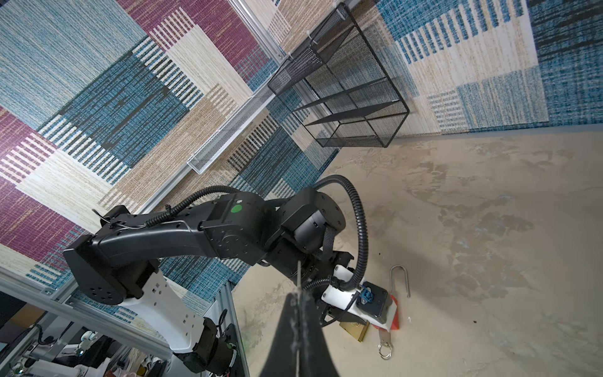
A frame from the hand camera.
measured depth of the surface at (434, 326) (centimeters):
31.6
the surface at (191, 188) z-depth (centimeters):
75.7
the surface at (191, 188)–the surface at (293, 205) distance (centimeters):
60.6
range to the surface at (293, 205) (centimeters):
27.9
the surface at (304, 123) vs the surface at (161, 164) closest:
surface at (161, 164)
spatial distance the surface at (248, 196) to the surface at (304, 123) (centimeters):
66.1
farther target (the surface at (96, 54), the surface at (248, 196)):
surface at (96, 54)
